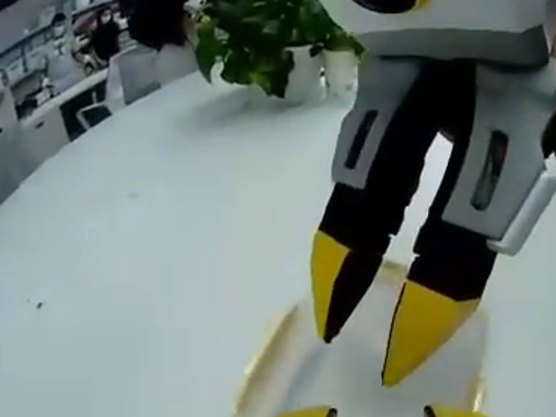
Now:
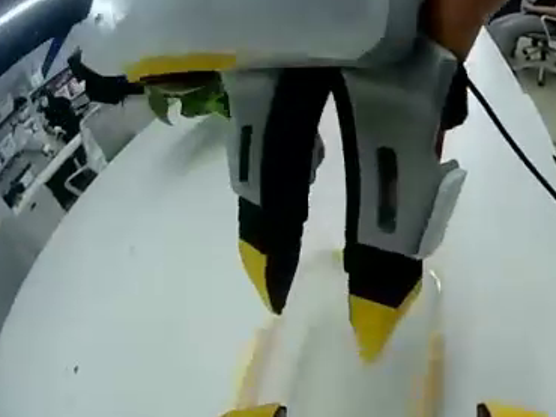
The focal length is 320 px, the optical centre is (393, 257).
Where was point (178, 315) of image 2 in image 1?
[175, 280]
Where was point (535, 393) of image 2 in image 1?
out of view
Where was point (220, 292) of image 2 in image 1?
[230, 269]
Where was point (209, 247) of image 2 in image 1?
[226, 218]
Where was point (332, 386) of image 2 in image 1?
[345, 400]
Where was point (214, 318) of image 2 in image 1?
[217, 295]
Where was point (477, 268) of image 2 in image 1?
[505, 312]
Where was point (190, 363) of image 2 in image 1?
[179, 336]
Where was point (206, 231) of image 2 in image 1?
[225, 200]
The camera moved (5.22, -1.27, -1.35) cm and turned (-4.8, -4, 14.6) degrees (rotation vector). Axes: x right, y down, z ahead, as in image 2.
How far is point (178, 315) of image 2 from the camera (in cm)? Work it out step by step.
In image 1: (175, 280)
Lens distortion: too large to triangulate
Estimated depth ≈ 29.2 cm
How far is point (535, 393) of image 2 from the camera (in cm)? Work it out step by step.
In image 1: out of view, so can't triangulate
Estimated depth ≈ 20.8 cm
